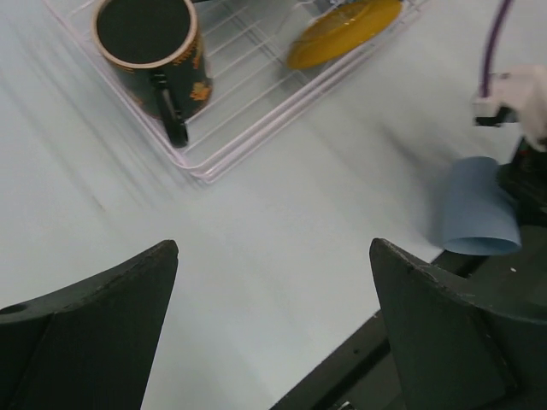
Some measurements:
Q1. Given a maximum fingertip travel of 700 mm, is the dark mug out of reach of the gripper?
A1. No

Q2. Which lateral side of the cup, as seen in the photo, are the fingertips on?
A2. Left

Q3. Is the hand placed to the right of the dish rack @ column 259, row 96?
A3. Yes

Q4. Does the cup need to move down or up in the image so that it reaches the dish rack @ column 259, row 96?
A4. Up

